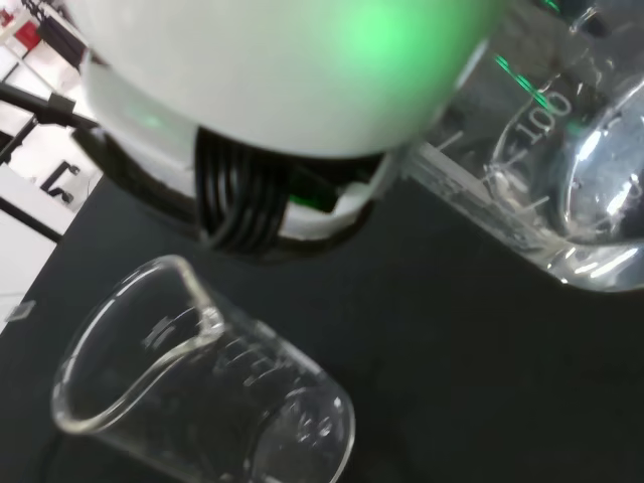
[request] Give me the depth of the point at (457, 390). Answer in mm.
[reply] 233mm
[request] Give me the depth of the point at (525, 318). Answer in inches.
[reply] 9in
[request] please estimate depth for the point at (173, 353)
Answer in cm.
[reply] 18cm
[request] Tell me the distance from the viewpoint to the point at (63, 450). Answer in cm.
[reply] 39cm
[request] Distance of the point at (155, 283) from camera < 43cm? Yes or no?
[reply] yes
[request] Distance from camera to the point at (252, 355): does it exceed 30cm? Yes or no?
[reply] no
